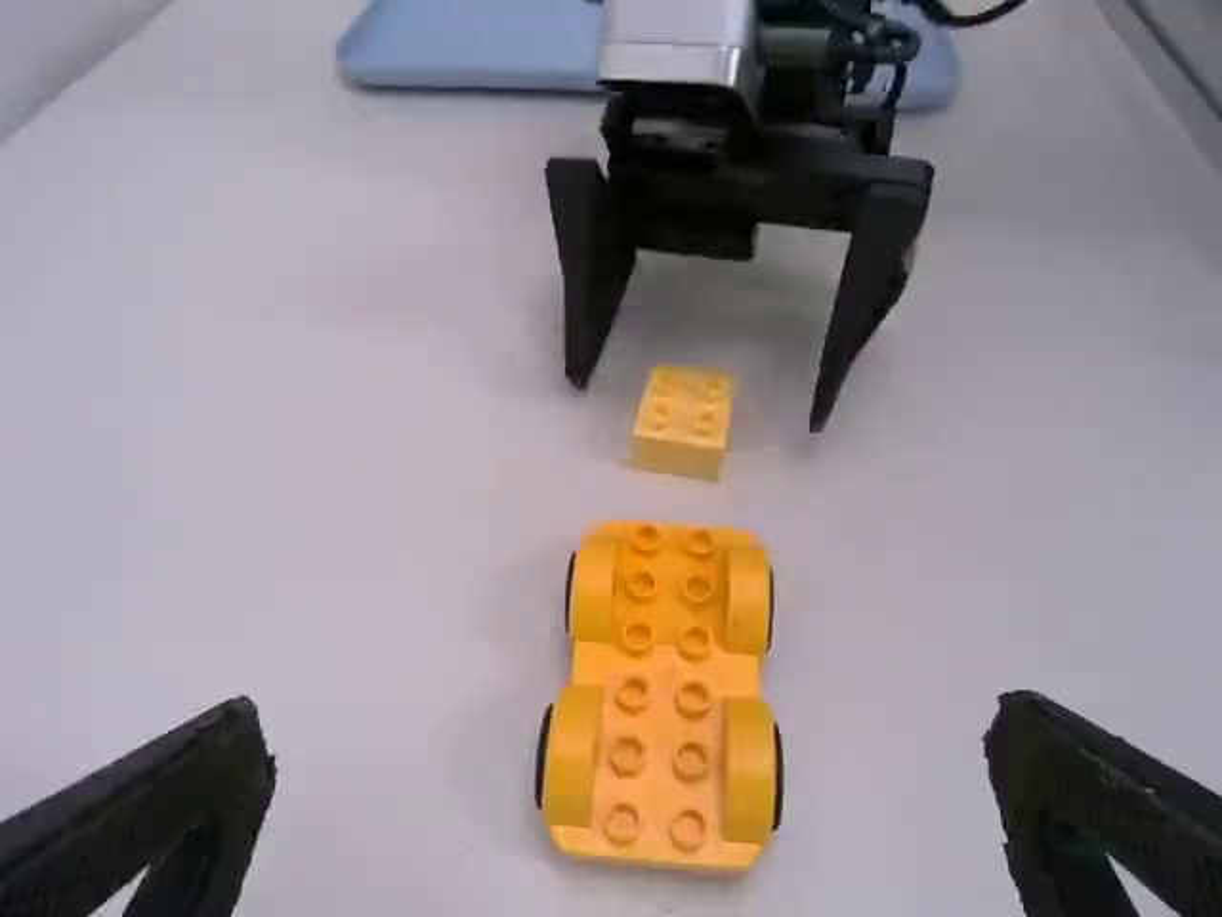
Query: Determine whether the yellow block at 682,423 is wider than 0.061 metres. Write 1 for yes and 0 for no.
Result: 0
